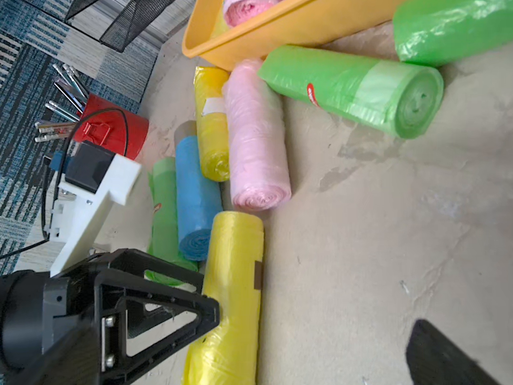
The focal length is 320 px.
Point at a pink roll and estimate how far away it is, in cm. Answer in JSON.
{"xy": [261, 180], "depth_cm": 25.1}
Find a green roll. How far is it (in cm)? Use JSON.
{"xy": [384, 94], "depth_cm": 18.8}
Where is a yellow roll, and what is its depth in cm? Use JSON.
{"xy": [220, 372], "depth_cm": 21.4}
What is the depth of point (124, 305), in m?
0.209
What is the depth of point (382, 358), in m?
0.176
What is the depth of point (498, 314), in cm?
14.7
